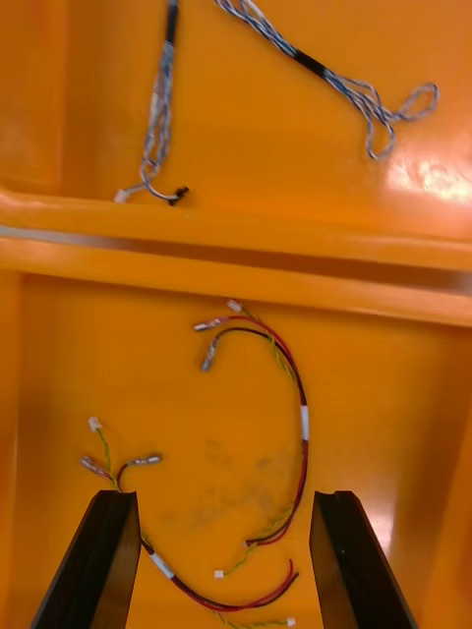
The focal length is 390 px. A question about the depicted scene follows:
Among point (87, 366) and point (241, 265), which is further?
point (87, 366)

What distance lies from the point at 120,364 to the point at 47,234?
0.099 meters

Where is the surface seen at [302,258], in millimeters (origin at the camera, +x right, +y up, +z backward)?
(35, 26, -181)

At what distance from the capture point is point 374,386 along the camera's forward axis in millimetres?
256

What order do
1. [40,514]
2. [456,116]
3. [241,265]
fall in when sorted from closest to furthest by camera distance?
[241,265] < [456,116] < [40,514]

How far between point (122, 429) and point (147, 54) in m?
0.225

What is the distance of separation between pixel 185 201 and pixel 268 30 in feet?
0.349

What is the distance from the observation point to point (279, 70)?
222 mm

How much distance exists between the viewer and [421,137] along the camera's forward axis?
0.232 meters

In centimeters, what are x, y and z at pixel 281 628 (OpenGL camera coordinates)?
(3.9, -22.9, -27.9)

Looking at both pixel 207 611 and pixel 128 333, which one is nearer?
pixel 128 333

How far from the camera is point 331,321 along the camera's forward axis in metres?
0.247

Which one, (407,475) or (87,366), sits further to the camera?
(407,475)

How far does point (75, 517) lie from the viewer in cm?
25.7

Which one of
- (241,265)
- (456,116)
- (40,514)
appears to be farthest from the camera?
(40,514)

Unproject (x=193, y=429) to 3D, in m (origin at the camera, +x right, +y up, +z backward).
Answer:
(-0.022, -0.075, -0.252)

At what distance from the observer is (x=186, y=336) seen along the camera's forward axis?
24.2 centimetres

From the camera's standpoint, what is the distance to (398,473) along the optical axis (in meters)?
0.267

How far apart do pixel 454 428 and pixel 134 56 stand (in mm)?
310

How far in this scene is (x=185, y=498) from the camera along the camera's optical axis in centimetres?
25.9

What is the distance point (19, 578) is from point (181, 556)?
0.111 meters

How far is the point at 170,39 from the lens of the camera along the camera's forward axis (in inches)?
8.47

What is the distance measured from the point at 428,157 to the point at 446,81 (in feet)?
0.147
